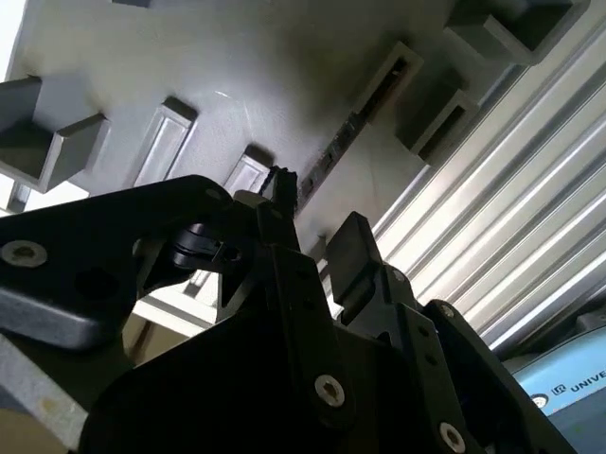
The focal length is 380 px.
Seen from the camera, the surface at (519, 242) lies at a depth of 0.245 m.
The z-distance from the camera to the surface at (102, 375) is 0.061 m.
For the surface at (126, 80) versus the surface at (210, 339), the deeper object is the surface at (126, 80).
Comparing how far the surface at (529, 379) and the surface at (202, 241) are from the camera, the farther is the surface at (529, 379).
